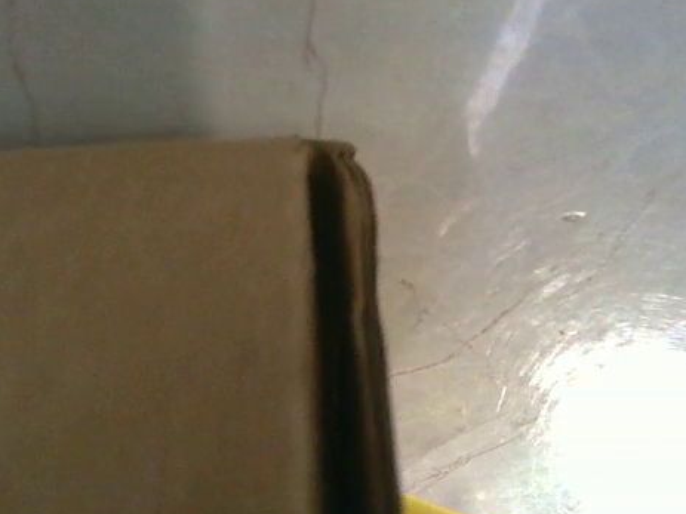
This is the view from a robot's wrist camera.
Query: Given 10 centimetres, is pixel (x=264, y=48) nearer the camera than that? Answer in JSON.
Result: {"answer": true}
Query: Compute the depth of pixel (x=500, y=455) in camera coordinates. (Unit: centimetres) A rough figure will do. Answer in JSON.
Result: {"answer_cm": 11}
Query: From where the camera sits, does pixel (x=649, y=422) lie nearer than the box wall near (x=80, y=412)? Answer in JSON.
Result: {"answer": false}
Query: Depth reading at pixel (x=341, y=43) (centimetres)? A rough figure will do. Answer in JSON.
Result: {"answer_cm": 5}
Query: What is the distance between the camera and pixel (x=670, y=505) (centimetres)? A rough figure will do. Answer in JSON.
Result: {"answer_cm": 15}
